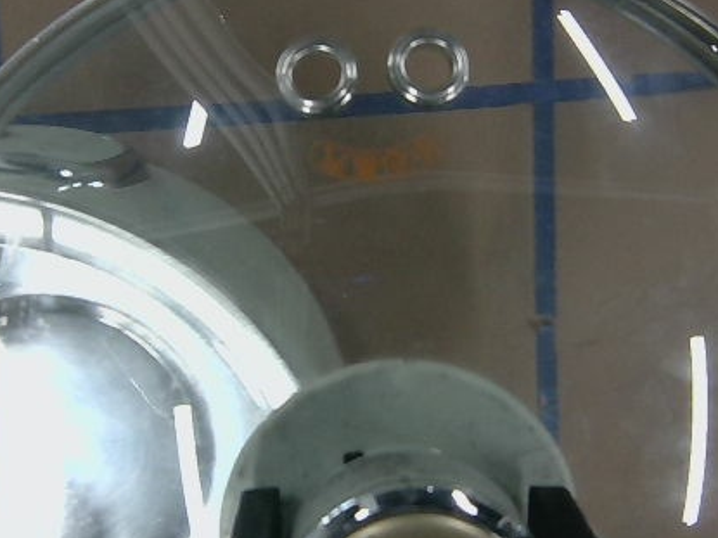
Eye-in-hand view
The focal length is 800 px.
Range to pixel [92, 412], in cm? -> Roughly 26.1 cm
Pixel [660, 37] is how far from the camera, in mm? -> Roughly 180 mm
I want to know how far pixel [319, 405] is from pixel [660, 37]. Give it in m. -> Roughly 0.113 m
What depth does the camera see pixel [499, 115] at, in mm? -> Roughly 353 mm
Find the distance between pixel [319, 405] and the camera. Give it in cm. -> Roughly 15.2 cm
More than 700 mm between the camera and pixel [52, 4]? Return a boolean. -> False
